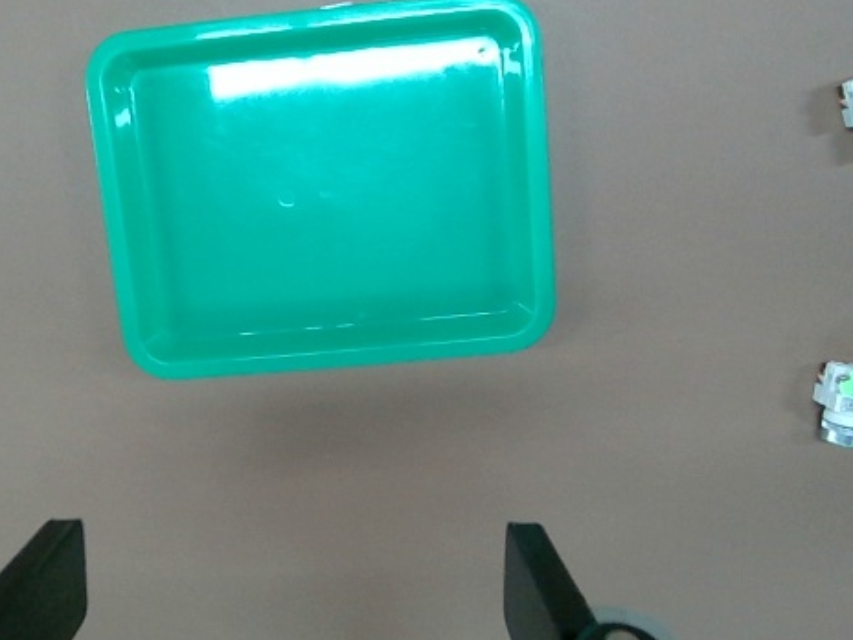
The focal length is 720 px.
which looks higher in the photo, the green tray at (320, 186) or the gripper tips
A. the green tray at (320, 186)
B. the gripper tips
A
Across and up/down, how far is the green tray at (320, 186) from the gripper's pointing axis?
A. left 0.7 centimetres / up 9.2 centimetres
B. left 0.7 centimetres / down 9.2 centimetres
A
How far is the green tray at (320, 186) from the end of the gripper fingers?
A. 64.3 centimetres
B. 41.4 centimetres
B
